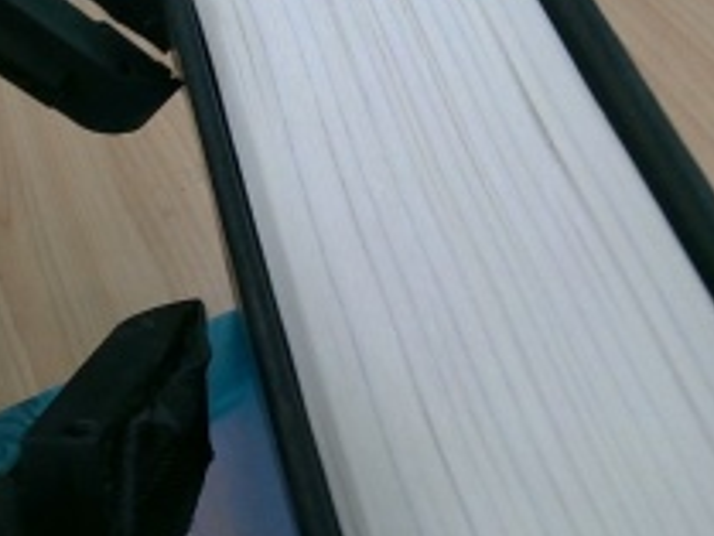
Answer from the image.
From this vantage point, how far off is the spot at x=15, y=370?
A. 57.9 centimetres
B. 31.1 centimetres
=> B
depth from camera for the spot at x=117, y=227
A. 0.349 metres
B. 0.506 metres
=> A
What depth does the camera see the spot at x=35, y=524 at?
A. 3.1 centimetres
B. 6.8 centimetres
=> B
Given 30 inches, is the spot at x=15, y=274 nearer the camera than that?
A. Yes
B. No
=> A
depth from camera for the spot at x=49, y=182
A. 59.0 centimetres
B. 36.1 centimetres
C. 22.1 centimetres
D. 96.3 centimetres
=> B
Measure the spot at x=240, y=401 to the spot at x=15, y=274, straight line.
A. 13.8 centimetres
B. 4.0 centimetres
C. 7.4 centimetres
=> A
